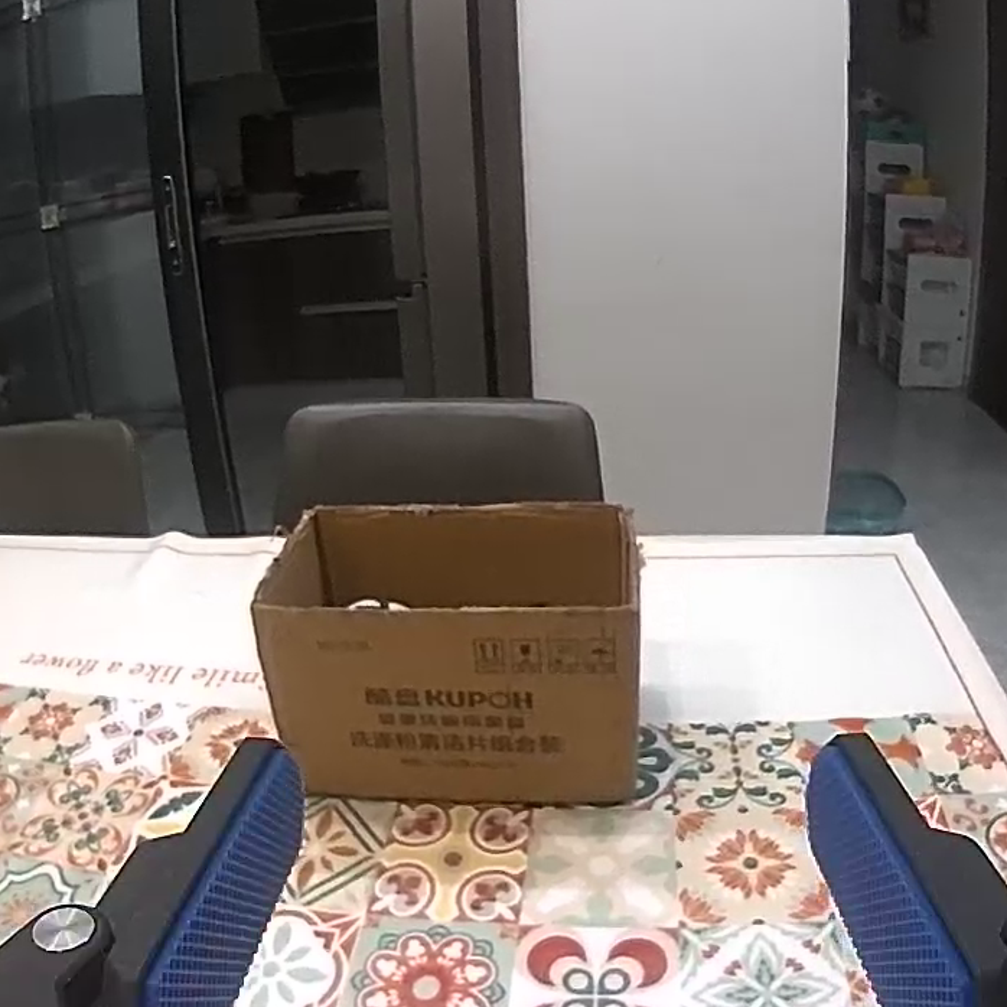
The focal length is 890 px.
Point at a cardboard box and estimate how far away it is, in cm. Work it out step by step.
Pixel: (495, 687)
Endpoints: (258, 652), (638, 652)
Size in pixels = 638 - 258 = 380 px
Physical size ≈ 22.9 cm
Distance = focal length · physical size / size in pixels = 890 · 22.9 / 380 = 53.6 cm
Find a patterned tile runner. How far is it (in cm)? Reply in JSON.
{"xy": [671, 928], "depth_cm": 46.4}
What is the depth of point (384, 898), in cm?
49.0
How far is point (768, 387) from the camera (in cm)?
167.1
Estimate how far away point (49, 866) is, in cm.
49.7
